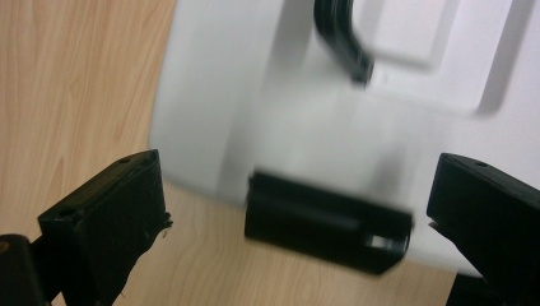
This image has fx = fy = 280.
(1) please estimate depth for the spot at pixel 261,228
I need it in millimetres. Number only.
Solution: 128
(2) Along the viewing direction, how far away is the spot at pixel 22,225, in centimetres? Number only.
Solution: 29.7
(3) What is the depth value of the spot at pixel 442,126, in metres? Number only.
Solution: 0.135
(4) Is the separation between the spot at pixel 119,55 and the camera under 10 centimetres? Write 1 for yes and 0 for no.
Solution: 0
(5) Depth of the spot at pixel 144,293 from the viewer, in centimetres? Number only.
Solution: 28.7
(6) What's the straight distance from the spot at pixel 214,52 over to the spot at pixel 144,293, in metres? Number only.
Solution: 0.268
